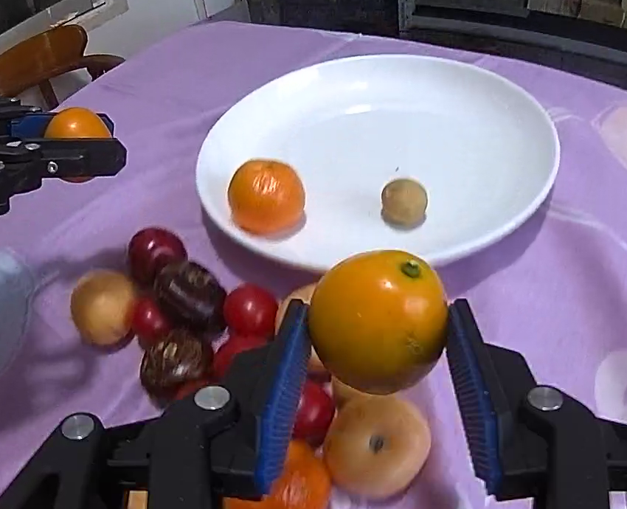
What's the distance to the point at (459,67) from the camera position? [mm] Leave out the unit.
362
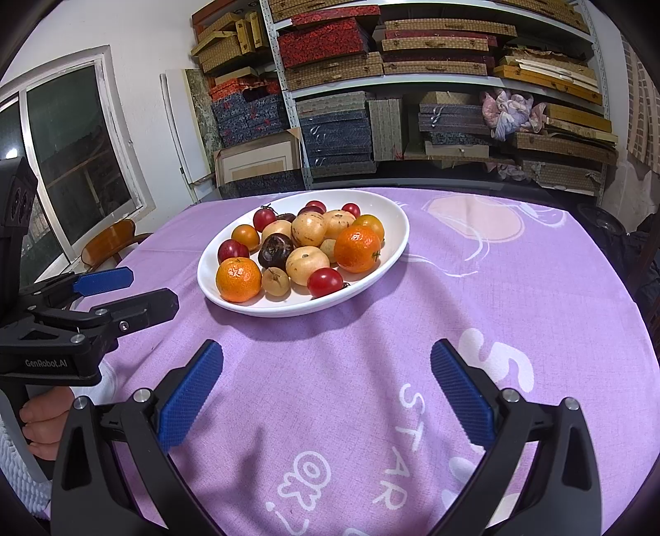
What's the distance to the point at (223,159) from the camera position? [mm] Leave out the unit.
1461
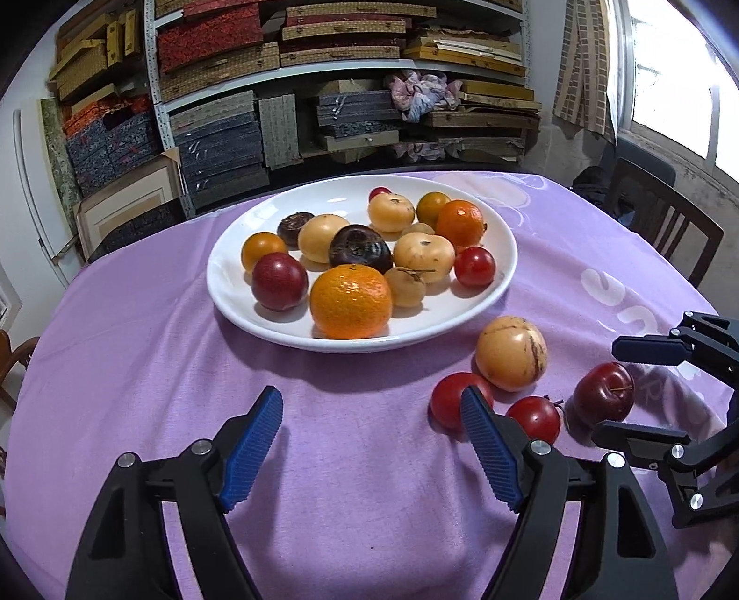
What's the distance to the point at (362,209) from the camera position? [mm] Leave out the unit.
316
